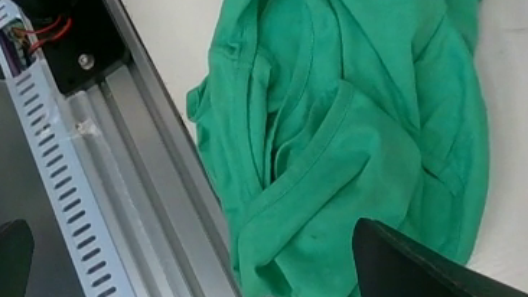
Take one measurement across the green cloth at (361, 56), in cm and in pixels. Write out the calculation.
Real size ≈ 17.1 cm
Edges: (220, 21), (478, 85)
Apparent size = √((478 − 220)² + (85 − 21)²) = 266 px
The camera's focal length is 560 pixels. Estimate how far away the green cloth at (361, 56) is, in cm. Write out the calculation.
Depth = focal length × real size / apparent size = 560 × 17.1 / 266 = 36.0 cm
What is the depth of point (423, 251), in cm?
11.9
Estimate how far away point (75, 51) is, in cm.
48.3
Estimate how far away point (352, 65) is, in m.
0.362
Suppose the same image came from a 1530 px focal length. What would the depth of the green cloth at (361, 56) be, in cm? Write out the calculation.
Depth = focal length × real size / apparent size = 1530 × 17.1 / 266 = 98.4 cm
